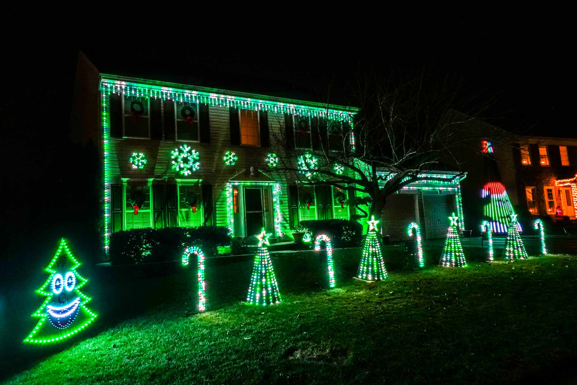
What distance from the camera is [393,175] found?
16.5 metres

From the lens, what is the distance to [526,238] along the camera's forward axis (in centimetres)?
1656

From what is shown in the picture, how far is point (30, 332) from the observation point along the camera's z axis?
5.97 m

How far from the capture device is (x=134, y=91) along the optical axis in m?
13.0

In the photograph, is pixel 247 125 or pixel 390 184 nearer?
pixel 390 184

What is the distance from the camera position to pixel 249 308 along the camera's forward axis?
6.51 metres

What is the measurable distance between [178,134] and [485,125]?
52.0ft

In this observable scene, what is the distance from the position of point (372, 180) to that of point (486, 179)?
1375 cm

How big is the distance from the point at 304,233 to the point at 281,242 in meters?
0.97

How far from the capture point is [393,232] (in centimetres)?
1728

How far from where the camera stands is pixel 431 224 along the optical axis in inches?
719

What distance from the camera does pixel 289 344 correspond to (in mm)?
4707

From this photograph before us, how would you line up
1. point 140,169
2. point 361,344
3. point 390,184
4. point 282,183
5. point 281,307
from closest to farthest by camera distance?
point 361,344, point 281,307, point 390,184, point 140,169, point 282,183

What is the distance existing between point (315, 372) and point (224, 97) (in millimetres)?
12200

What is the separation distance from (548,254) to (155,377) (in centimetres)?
1188

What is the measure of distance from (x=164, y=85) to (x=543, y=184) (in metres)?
21.7

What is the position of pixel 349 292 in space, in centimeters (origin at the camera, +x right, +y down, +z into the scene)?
(119, 194, 739)

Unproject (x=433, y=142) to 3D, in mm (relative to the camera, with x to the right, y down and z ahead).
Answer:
(4105, -1419, 10766)

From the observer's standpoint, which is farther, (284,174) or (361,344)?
(284,174)

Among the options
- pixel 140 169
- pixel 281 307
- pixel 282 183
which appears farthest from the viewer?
pixel 282 183

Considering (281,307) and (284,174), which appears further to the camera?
(284,174)

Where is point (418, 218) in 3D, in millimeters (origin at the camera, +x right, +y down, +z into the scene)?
(6114, 1235, 17922)

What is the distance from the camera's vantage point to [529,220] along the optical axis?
2036 centimetres
